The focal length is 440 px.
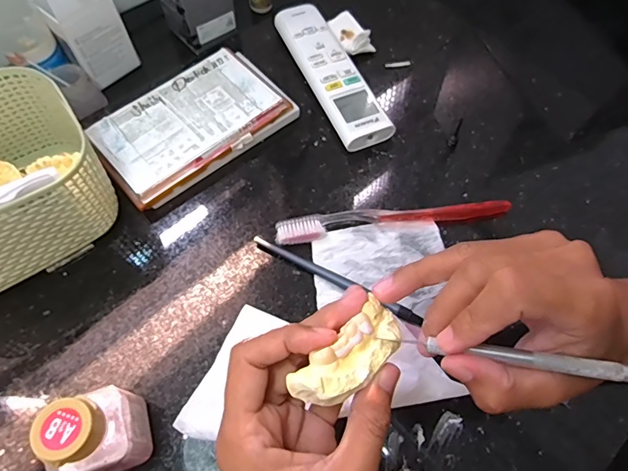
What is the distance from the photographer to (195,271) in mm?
338

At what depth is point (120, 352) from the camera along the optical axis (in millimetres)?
311

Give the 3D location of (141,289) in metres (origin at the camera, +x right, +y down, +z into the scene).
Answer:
(-0.127, 0.040, 0.332)

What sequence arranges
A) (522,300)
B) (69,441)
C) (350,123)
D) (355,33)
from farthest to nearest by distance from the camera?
(355,33)
(350,123)
(69,441)
(522,300)

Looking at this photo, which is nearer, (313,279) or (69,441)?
(69,441)

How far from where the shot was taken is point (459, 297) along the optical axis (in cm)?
20.0

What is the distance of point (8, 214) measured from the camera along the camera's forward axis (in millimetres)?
276

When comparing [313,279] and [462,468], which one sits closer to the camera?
[462,468]

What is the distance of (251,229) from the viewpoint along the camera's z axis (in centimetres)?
35.4

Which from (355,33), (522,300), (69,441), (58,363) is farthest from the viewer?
(355,33)

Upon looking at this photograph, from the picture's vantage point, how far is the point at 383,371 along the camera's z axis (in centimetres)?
20.9

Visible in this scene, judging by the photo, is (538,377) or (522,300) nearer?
(522,300)

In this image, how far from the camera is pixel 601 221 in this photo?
351 mm

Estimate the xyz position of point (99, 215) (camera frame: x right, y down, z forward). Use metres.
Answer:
(-0.154, -0.014, 0.326)

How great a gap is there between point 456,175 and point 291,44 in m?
0.205

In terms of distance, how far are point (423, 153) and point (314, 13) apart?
0.612 ft

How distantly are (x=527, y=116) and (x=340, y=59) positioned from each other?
18.2cm

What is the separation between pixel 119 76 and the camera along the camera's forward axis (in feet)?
1.477

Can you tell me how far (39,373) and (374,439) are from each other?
0.783 ft

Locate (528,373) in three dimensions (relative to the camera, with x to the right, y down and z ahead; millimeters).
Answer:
(101, 65, 202)

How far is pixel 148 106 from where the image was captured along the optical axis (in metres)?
0.386

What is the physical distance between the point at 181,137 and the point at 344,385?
0.846 feet

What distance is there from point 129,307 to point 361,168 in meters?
0.214
